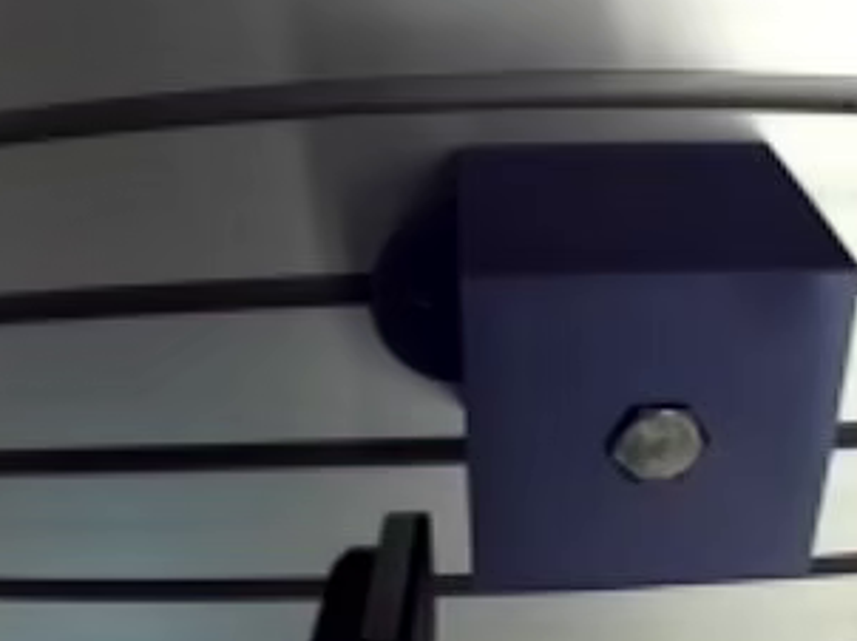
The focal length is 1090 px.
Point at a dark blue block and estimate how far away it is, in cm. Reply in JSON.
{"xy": [656, 265], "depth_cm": 19.5}
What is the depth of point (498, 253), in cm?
20.0
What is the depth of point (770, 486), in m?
0.219
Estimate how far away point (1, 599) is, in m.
0.325
